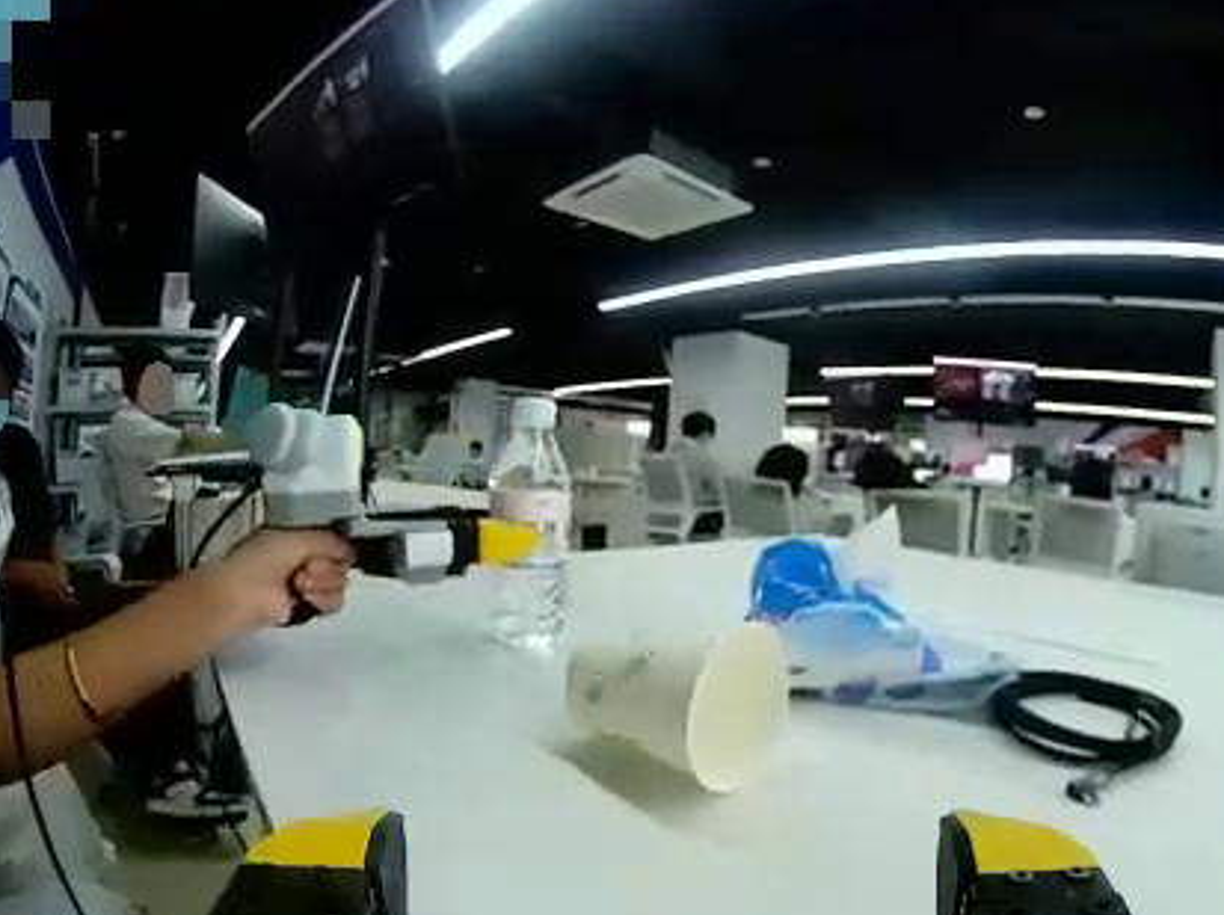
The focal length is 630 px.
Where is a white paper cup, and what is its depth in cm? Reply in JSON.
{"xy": [703, 703], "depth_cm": 25.4}
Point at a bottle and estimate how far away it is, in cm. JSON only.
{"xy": [526, 475], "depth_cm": 43.7}
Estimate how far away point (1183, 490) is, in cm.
372.1
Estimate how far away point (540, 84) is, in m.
2.618
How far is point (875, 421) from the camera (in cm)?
491.7
